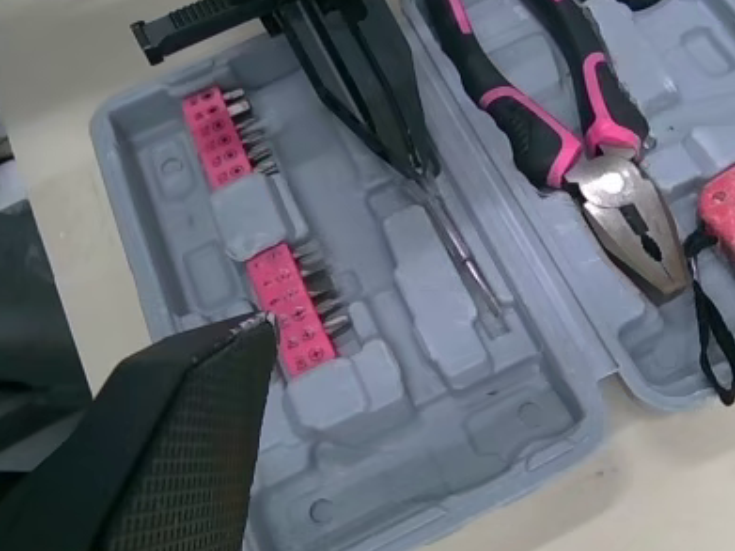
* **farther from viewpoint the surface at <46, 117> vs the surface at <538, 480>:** surface at <46, 117>
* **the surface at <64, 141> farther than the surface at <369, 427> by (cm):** 8.2
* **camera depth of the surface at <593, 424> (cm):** 21.7
